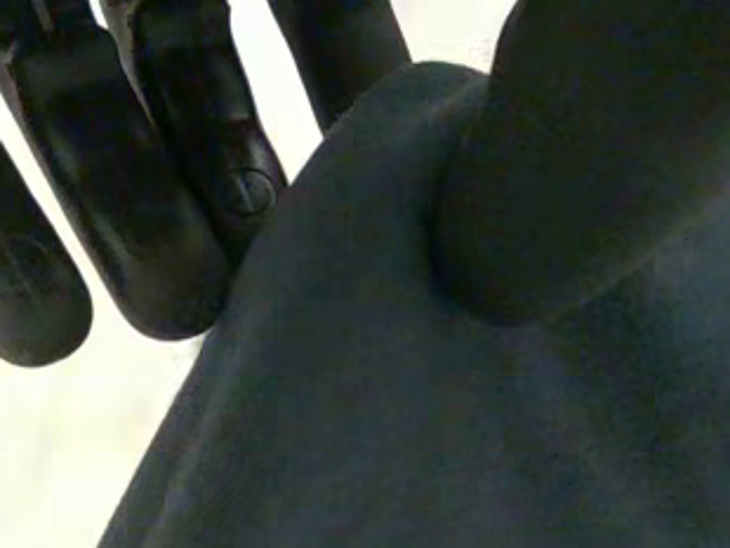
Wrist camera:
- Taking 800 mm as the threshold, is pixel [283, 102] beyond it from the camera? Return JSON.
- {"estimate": false}
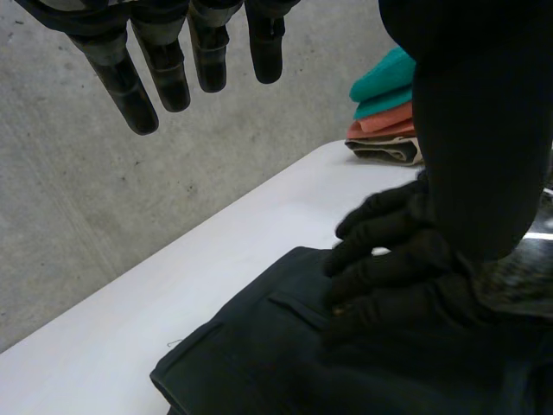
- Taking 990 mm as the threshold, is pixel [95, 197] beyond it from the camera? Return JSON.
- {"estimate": false}
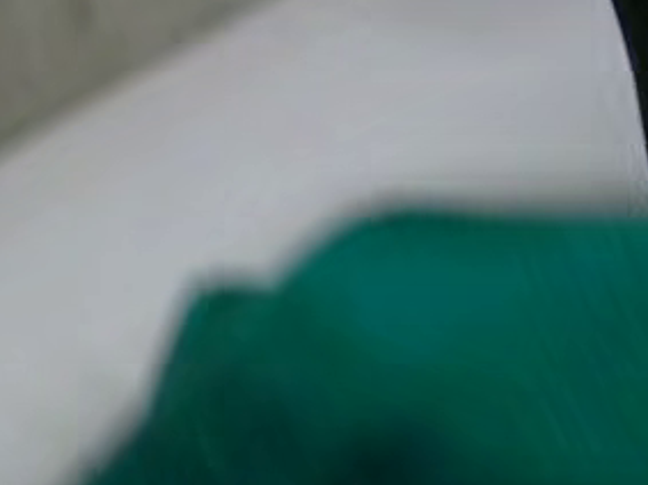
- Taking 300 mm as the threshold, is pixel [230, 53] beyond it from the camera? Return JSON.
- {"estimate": true}
